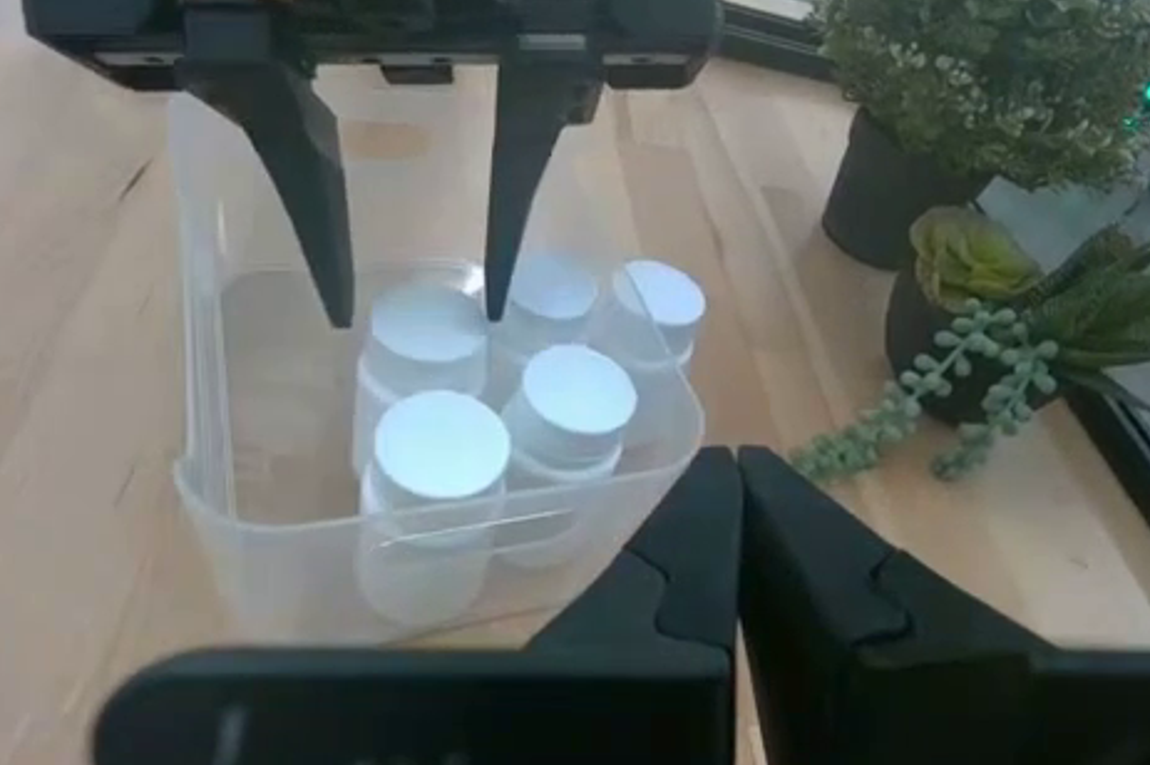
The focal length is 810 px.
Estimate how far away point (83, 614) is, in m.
0.226
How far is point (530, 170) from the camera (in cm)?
23.4
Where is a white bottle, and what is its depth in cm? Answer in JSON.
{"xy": [433, 485], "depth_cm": 20.5}
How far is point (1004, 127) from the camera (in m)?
0.371
